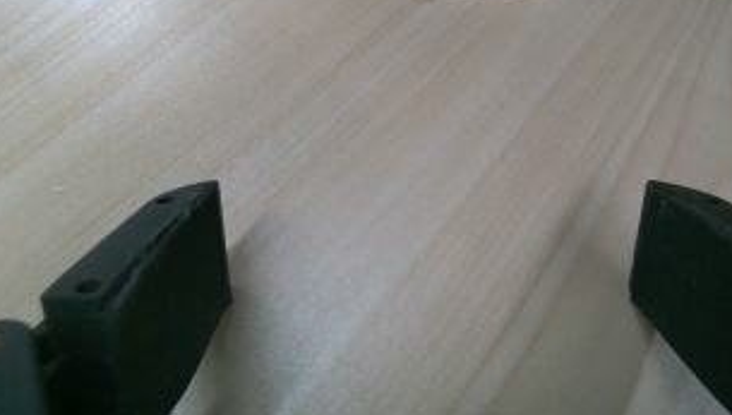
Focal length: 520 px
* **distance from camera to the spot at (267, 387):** 0.098 m
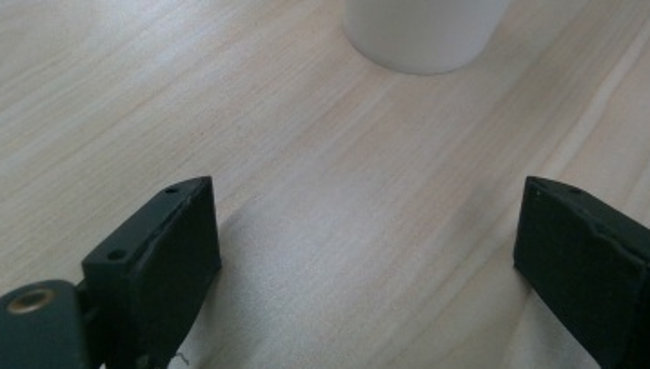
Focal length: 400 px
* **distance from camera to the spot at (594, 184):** 0.112 m
